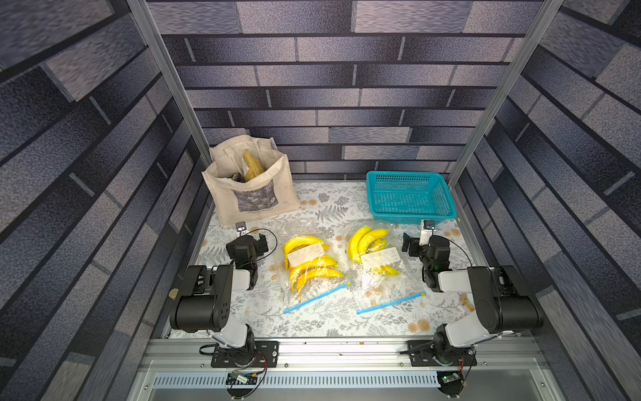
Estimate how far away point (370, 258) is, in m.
0.888
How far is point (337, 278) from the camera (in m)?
0.892
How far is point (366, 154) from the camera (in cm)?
116.0
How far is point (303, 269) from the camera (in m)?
0.880
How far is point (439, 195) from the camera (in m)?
1.089
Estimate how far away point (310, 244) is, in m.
0.914
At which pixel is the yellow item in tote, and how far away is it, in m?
(255, 167), 0.957 m
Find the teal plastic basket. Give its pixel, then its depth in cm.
(396, 198), 117.0 cm
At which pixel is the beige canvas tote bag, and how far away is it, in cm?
(251, 179), 84.6 cm
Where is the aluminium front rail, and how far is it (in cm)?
(352, 354), 77.2 cm
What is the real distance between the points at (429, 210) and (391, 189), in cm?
19.8
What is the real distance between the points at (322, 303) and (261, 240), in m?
0.316
